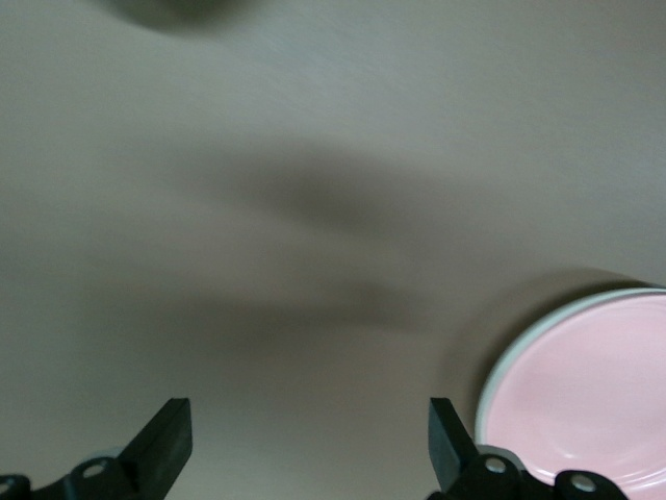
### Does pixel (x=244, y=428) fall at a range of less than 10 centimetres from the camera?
No.

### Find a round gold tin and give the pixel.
Not in view.

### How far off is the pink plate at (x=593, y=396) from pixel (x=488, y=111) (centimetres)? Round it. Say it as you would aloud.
Twenty-two centimetres.

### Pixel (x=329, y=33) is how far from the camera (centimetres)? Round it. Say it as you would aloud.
Twenty-two centimetres.

